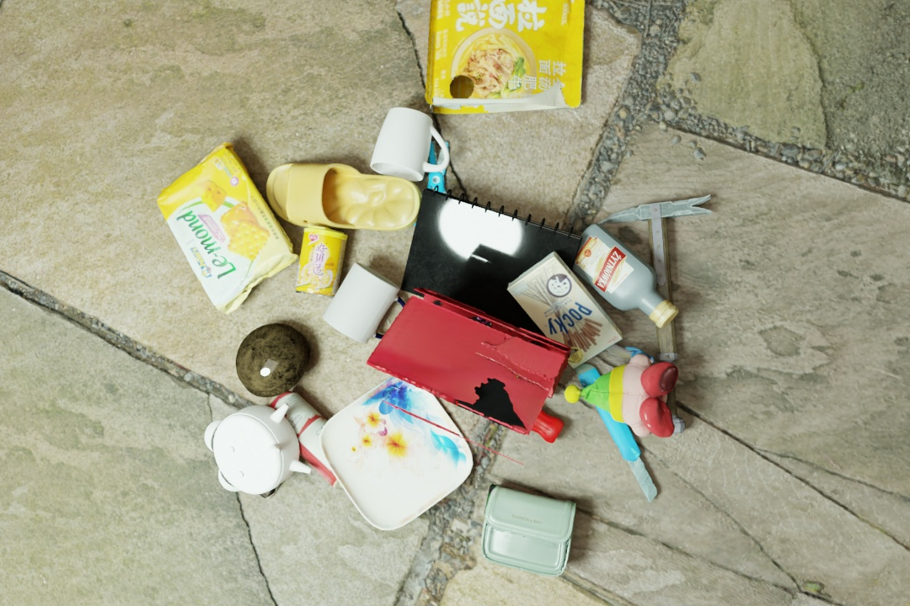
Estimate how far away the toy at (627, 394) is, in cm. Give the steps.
Endpoints: (564, 391), (672, 390)
Actual size: about 14.4 cm
Apparent size = sqrt((672 - 564)^2 + (391 - 390)^2) = 108 px
Focal length: about 770 px
Depth = focal length * actual size / apparent size = 770 * 14.4 / 108 = 102.7 cm
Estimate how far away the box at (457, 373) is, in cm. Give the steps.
Endpoints: (377, 345), (562, 426)
Actual size: about 25.8 cm
Apparent size = sqrt((562 - 377)^2 + (426 - 345)^2) = 202 px
Depth = focal length * actual size / apparent size = 770 * 25.8 / 202 = 98.3 cm
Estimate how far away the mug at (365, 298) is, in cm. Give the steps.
Endpoints: (378, 273), (343, 334)
Actual size: about 10.6 cm
Apparent size = sqrt((378 - 343)^2 + (334 - 273)^2) = 70 px
Depth = focal length * actual size / apparent size = 770 * 10.6 / 70 = 116.6 cm
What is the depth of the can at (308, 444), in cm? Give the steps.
Endpoints: (281, 393), (335, 483)
Actual size: about 16.0 cm
Apparent size = sqrt((335 - 281)^2 + (483 - 393)^2) = 105 px
Depth = focal length * actual size / apparent size = 770 * 16.0 / 105 = 117.3 cm
